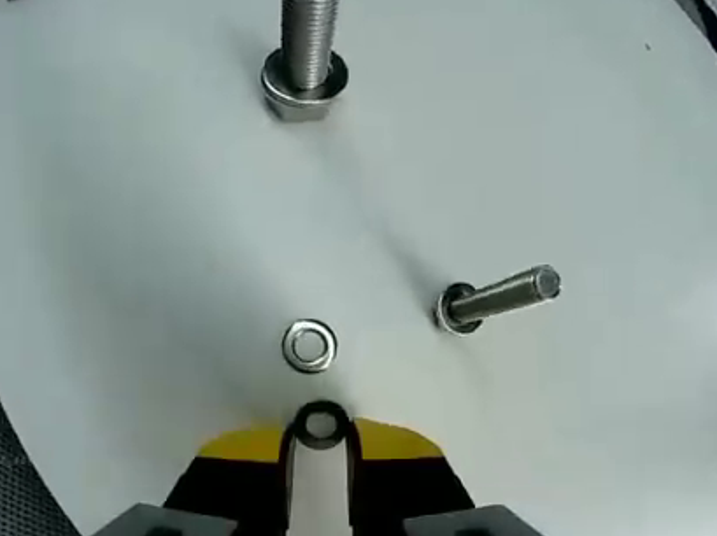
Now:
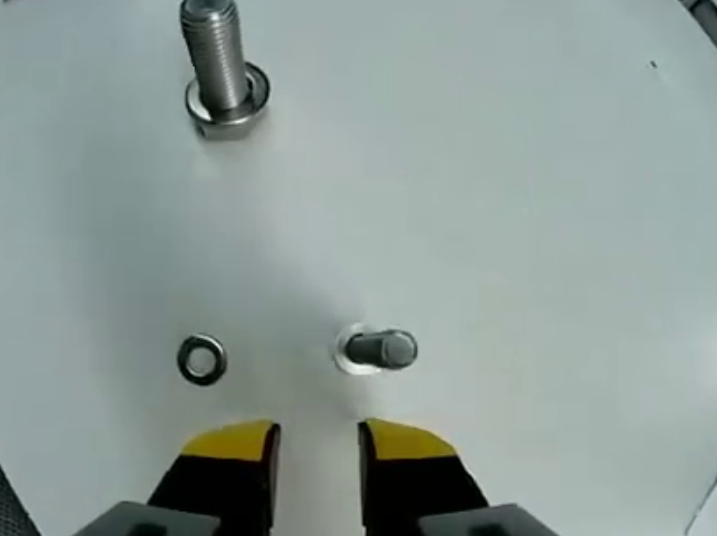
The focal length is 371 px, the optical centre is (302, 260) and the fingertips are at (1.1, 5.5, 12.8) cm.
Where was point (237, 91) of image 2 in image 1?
[320, 71]
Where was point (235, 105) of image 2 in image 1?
[316, 85]
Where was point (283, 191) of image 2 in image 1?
[368, 171]
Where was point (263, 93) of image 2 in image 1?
[342, 75]
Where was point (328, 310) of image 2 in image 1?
[425, 282]
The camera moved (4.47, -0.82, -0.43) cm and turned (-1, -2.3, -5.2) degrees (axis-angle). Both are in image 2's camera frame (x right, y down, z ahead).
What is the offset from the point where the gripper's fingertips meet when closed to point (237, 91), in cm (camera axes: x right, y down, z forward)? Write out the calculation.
Match in image 1: (320, 71)
Lens distortion: too large to triangulate
Depth: about 13.5 cm
Right of the camera: about -2.6 cm
Down from the camera: about -6.7 cm
From the fingertips = (right, down, depth) - fingertips = (-2.6, -6.7, 13.5) - (1.1, 5.5, 12.8) = (-3.7, -12.2, 0.7) cm
If I closed now, would that point be between the fingertips? no
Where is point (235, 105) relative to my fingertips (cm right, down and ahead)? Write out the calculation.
Match in image 1: (316, 85)
Lens distortion: large, but it mostly cancels out here
Without the rotation = (316, 85) rotated by (1, 2.3, 5.2) degrees = (347, 79)
Shift in x = 347 - 235 = 112 px
Pixels from centre = 347 - 302 = 45 px
Depth = (focal length * move right - pixels from centre * move ahead) / shift = (371 * 4.47 - 45 * (-0.43)) / 112 = (1658.37 - (-19.35)) / 112 = 1677.72 / 112 = 15.0 cm
Right of the camera: about -2.9 cm
Down from the camera: about -6.8 cm
From the fingertips = (right, down, depth) - fingertips = (-2.9, -6.8, 15.0) - (1.1, 5.5, 12.8) = (-4.0, -12.3, 2.2) cm
If I closed now, would that point be between the fingertips? no
